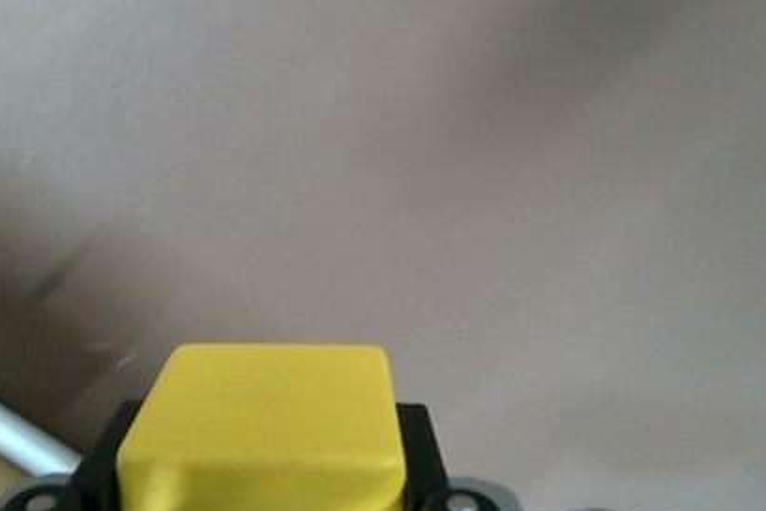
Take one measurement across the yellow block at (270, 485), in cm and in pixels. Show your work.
Actual size ≈ 4.8 cm
Edge pixels: (122, 485), (403, 485)
Size in pixels = 403 - 122 = 281 px
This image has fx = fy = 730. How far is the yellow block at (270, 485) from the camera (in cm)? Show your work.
Depth = focal length × actual size / size in pixels = 730 × 4.8 / 281 = 12.5 cm
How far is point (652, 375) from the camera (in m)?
0.556
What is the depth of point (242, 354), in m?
0.155
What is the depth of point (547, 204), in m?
0.504
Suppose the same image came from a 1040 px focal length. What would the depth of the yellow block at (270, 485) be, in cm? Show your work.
Depth = focal length × actual size / size in pixels = 1040 × 4.8 / 281 = 17.8 cm
